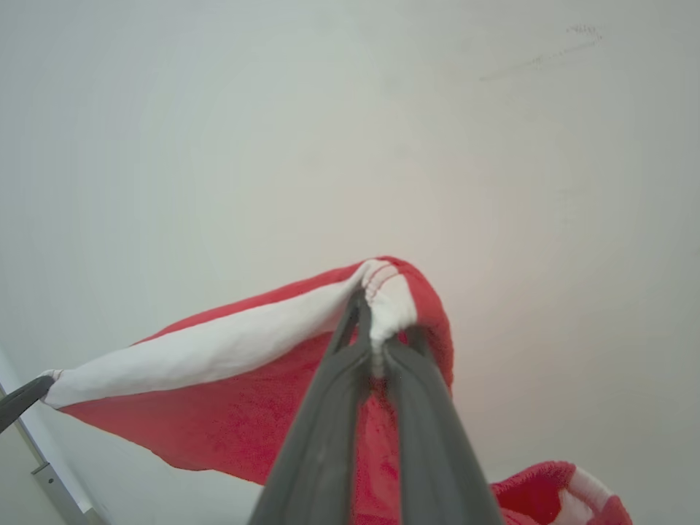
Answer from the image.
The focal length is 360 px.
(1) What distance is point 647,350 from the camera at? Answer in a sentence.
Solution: The distance between the lens and point 647,350 is 263 millimeters.
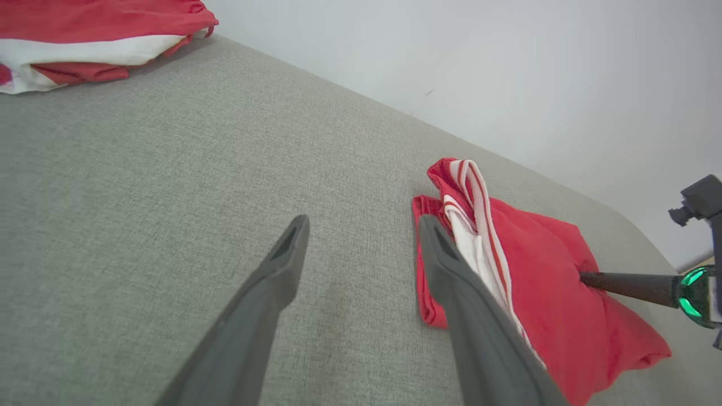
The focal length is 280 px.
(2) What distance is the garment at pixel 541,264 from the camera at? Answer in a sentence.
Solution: The distance between the lens and the garment at pixel 541,264 is 212 millimeters.
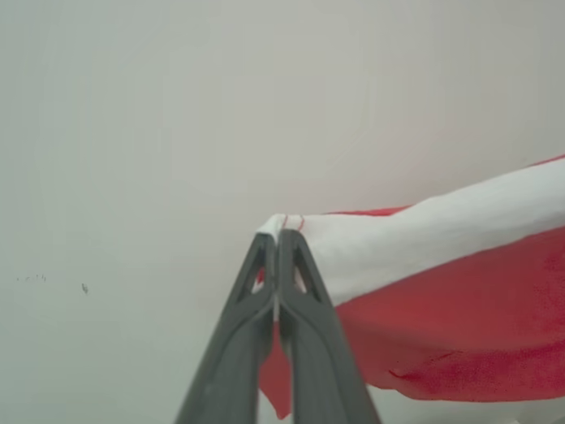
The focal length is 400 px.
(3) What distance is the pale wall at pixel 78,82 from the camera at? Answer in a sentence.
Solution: The distance between the lens and the pale wall at pixel 78,82 is 254 millimeters.
